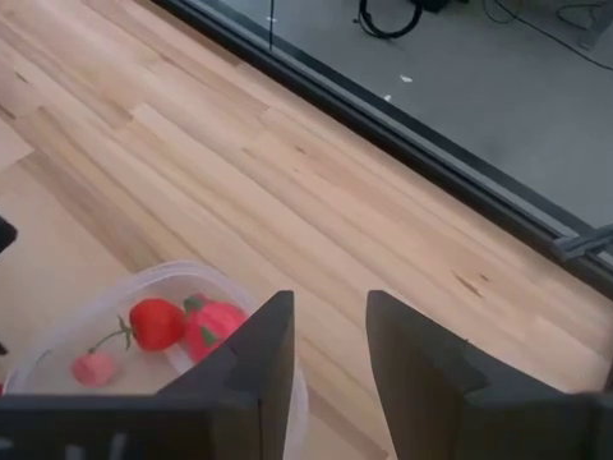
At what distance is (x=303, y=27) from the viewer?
203.0cm

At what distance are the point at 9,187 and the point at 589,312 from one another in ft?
1.83

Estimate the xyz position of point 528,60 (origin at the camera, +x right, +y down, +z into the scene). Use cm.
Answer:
(112.8, -86.2, 212.1)

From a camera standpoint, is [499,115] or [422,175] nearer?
[422,175]

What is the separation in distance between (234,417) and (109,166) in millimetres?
417

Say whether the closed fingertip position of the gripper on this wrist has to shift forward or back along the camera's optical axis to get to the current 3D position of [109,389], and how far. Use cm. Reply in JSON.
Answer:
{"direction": "forward", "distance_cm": 19.1}

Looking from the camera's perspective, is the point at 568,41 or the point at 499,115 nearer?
the point at 499,115

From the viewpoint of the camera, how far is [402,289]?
37.7cm

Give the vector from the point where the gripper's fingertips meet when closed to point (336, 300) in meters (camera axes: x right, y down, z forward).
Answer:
(0.018, 0.043, 0.252)

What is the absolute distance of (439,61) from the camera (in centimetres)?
201.8

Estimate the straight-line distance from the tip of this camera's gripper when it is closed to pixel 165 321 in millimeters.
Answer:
221

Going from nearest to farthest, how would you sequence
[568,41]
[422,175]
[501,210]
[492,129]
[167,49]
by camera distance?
[501,210]
[422,175]
[167,49]
[492,129]
[568,41]

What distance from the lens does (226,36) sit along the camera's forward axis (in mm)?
513

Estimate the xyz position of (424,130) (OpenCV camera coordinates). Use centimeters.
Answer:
(49.9, -41.8, 176.2)

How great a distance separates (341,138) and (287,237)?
0.14m

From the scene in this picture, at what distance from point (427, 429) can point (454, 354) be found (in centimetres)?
1.4

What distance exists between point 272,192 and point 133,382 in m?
0.21

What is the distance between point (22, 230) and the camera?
1.171 feet

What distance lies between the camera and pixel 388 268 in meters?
0.39

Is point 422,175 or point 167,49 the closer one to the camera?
point 422,175

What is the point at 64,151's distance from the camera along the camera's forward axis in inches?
16.04

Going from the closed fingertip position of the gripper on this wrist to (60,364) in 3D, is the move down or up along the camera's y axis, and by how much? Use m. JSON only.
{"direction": "down", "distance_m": 0.082}

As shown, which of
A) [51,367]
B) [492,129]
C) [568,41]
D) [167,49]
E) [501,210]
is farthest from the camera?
[568,41]

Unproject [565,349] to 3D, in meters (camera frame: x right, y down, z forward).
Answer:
(0.229, 0.106, 0.368)

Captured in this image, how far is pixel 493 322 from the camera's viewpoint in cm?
37.2

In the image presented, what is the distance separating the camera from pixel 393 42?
6.725 ft

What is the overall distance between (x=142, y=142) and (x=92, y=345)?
8.40 inches
